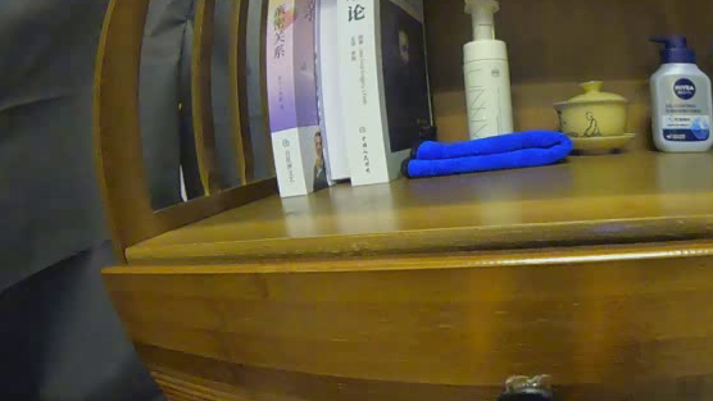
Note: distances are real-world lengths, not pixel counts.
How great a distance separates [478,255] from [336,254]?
6.0cm

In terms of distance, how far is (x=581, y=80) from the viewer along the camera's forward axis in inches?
16.46

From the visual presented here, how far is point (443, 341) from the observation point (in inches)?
6.03

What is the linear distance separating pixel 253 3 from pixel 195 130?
6.81 inches

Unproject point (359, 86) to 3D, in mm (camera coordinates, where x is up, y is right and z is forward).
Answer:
(109, -4, 348)

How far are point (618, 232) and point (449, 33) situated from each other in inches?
17.13

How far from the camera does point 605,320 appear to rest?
0.397ft

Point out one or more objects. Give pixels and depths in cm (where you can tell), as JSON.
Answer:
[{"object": "folded blue cloth", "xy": [486, 154], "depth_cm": 32.5}, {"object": "white pump bottle", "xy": [486, 76], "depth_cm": 37.1}, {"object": "small lidded ceramic cup", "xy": [594, 113], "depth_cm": 33.9}, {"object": "white-and-blue bottle", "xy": [681, 99], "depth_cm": 29.8}, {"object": "countertop", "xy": [600, 194]}]

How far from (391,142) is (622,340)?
0.274m

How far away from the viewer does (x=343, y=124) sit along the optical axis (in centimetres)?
37.1

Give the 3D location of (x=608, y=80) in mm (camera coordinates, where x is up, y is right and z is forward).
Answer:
(172, 270, 403)

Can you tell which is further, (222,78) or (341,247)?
(222,78)

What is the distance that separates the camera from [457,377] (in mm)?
153

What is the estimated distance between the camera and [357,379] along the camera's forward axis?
0.587 feet

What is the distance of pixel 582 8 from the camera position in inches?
15.79

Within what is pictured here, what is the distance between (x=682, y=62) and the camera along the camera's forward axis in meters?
0.294

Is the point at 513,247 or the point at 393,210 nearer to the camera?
the point at 513,247

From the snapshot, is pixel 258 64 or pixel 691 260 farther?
pixel 258 64
